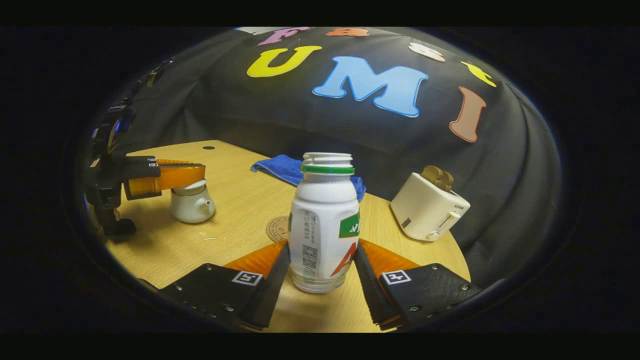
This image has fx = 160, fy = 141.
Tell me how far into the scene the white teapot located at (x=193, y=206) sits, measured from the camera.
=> 17.4 centimeters
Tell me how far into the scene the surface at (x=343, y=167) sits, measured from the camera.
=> 10.1 centimeters
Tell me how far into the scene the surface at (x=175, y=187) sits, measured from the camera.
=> 14.9 centimeters
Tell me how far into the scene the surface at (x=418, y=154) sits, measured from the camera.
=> 43.2 centimeters
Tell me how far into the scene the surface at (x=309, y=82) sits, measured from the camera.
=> 43.8 centimeters
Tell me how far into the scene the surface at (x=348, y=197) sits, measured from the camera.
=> 10.6 centimeters
